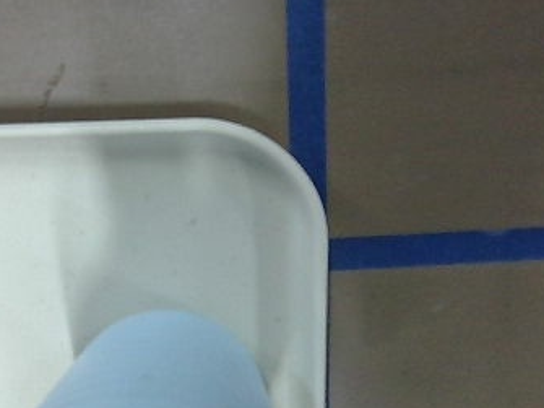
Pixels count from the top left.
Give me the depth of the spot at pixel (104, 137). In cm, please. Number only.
20.5
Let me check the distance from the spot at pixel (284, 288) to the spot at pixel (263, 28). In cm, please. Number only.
7.4
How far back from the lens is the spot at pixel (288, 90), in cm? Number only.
20.7
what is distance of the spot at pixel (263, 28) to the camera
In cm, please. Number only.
20.2
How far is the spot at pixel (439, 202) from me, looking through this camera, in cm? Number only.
21.8
